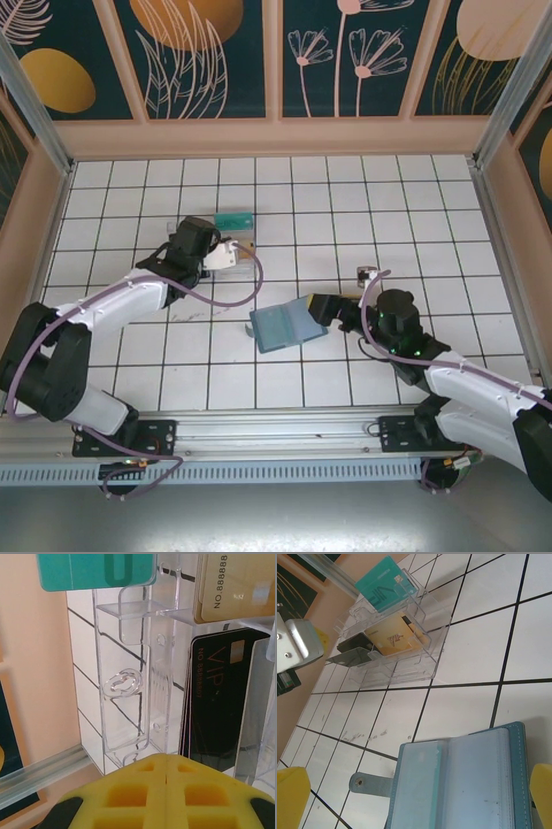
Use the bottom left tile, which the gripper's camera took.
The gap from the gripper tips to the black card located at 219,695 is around 2.1 inches.
